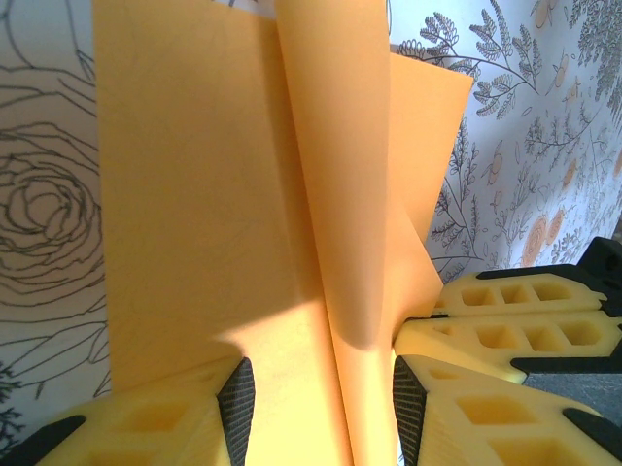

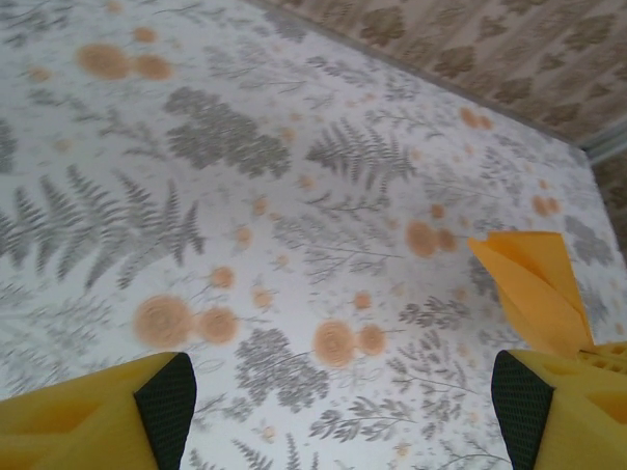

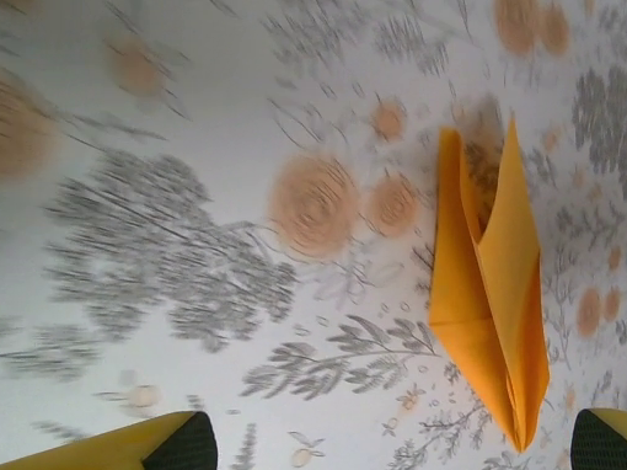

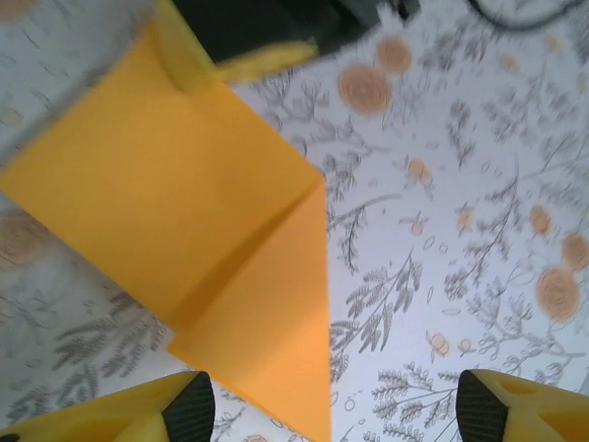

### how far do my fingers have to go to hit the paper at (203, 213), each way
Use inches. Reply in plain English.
Expressed in the hand's own frame, the displacement to the paper at (203, 213) is 2.3in to the left, 0.3in up and 3.7in forward.

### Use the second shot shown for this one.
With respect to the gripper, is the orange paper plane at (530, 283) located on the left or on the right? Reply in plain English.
For alignment with the orange paper plane at (530, 283), the direction of travel is right.

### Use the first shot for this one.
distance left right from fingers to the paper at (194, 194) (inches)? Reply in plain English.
To line the gripper up with the paper at (194, 194), it needs to move 1.0in to the left.

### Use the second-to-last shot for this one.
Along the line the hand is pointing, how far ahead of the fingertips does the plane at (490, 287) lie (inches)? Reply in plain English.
The approach depth from the fingertips to the plane at (490, 287) is about 5.8in.

